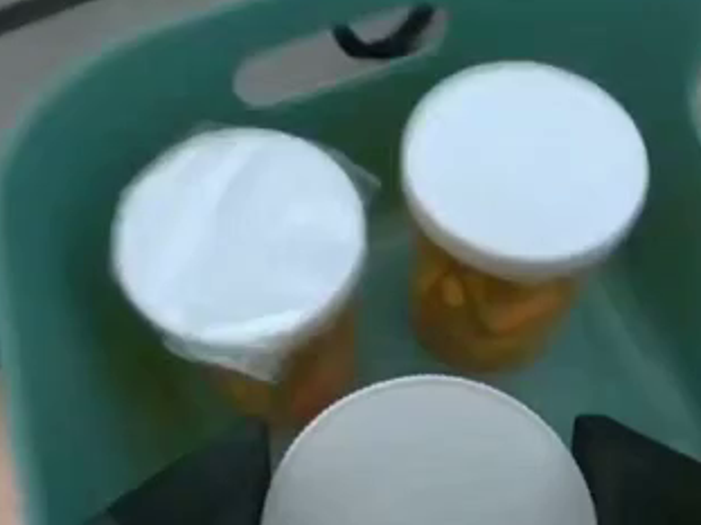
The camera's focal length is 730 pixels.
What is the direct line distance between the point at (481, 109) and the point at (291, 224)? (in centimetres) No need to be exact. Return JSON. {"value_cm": 4}
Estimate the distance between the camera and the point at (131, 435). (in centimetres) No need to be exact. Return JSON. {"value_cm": 14}
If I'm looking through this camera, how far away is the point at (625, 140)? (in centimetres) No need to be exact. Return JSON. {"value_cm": 14}
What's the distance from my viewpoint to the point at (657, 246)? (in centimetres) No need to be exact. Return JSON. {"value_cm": 18}
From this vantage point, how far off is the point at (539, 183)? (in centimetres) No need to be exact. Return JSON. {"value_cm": 13}
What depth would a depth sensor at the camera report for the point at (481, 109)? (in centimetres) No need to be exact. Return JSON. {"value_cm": 14}
